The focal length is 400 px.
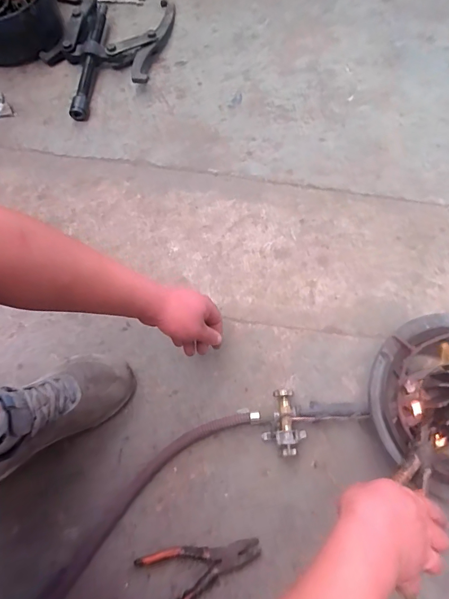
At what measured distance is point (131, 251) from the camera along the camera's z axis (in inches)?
30.95

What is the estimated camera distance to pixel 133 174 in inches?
33.21

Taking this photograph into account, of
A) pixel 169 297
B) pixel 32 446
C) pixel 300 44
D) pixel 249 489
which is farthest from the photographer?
pixel 300 44

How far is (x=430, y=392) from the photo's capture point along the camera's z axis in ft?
1.936

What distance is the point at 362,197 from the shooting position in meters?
0.844

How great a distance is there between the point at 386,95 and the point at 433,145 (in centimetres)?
16.3

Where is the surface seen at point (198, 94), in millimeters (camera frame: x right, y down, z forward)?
(-61, -478, 904)

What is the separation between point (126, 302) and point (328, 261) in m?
0.448

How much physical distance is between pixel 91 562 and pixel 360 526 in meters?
0.460

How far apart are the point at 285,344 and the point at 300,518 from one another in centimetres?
28.6

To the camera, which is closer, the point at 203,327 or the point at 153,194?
the point at 203,327

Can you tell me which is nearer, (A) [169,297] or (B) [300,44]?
(A) [169,297]

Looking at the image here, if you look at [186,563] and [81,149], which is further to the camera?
[81,149]

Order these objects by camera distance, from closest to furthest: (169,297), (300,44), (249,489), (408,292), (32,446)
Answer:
(169,297) < (32,446) < (249,489) < (408,292) < (300,44)

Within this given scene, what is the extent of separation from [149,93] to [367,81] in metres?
0.516

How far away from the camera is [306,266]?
0.788 m

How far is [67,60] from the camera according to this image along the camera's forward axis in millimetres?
918

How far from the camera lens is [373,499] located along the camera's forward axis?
0.416m

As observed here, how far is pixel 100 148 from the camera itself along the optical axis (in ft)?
2.805

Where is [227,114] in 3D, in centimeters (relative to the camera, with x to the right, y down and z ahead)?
(0.7, -42.3, 88.9)

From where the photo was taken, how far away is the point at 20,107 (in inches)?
35.46

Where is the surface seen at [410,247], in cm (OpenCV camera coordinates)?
(38.0, -10.8, 80.7)

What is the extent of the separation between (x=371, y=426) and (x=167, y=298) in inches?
17.24
